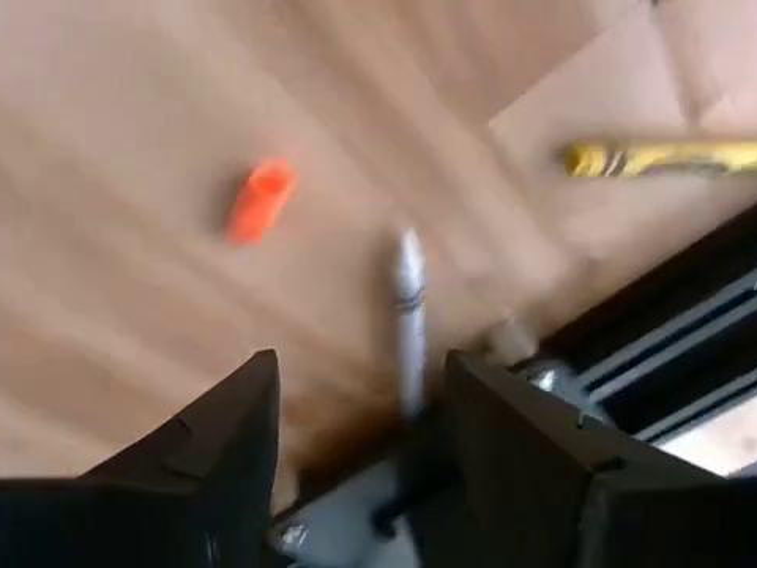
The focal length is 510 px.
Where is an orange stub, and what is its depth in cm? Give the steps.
Location: (261, 201)
Edges: (234, 242), (284, 158)
Size in pixels = √((284 - 234)² + (242 - 158)²) = 98 px
Physical size ≈ 2.7 cm
Depth = focal length · physical size / size in pixels = 510 · 2.7 / 98 = 14.1 cm
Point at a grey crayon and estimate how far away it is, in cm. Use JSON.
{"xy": [407, 317], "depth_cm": 16.8}
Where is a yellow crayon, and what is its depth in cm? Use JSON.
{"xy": [686, 156], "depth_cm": 14.7}
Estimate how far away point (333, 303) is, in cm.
16.3
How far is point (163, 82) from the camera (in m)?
0.117
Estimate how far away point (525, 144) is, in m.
0.141
